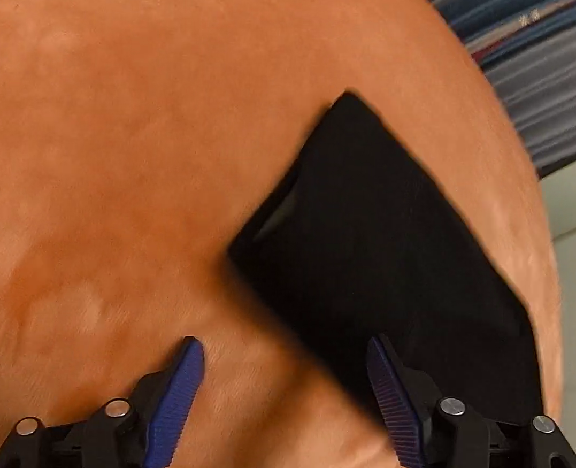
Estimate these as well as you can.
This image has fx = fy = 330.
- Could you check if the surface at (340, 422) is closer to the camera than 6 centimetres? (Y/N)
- N.
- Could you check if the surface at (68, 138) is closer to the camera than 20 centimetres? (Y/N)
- Y.
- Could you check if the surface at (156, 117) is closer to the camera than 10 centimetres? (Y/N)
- N.
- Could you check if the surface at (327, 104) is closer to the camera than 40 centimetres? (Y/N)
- Y.
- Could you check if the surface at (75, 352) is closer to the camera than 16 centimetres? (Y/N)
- Y.
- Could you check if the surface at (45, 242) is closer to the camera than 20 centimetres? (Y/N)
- Y.
